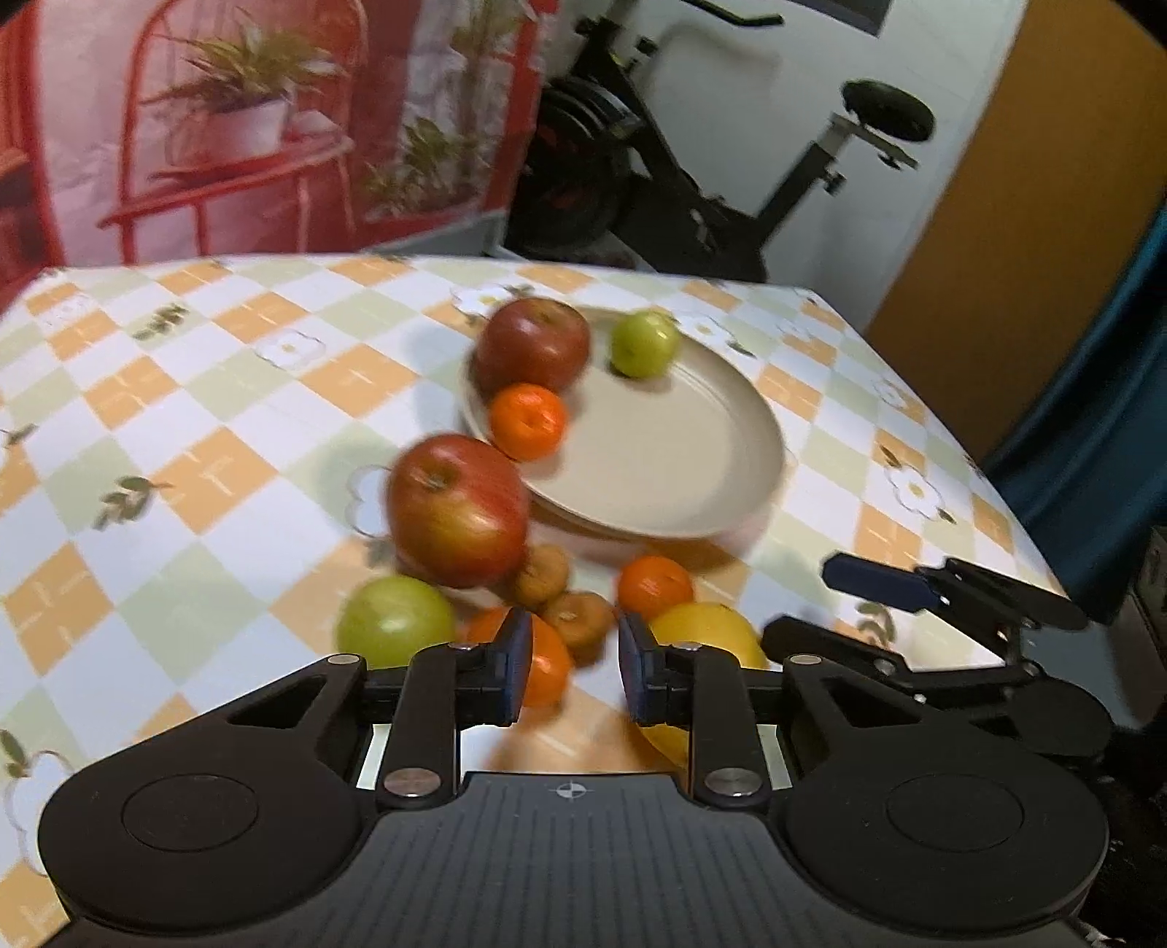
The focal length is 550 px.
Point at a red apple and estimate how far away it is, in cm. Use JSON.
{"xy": [456, 495], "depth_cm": 19.5}
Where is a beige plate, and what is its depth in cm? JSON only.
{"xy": [678, 456], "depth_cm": 31.9}
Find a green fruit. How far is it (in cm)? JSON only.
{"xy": [394, 617], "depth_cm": 17.7}
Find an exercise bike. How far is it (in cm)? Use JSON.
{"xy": [581, 189], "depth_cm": 120.2}
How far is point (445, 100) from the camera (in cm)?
83.5
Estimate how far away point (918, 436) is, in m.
0.423
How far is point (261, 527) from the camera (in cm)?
22.5
